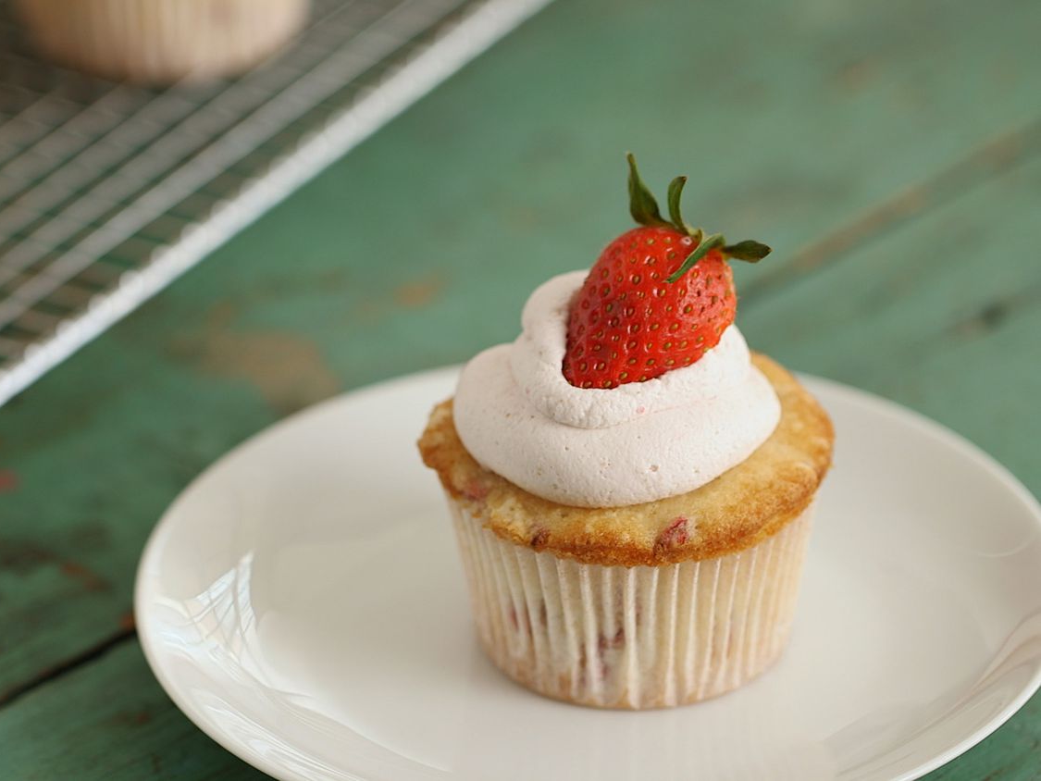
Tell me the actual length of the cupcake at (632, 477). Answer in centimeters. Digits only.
9.7
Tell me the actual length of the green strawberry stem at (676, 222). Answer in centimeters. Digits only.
2.6
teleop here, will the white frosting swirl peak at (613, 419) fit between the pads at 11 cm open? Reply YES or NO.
YES
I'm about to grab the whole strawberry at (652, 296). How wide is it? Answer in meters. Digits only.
0.025
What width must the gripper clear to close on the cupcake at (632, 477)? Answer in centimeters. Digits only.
6.9
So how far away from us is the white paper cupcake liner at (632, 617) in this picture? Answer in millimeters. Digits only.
437
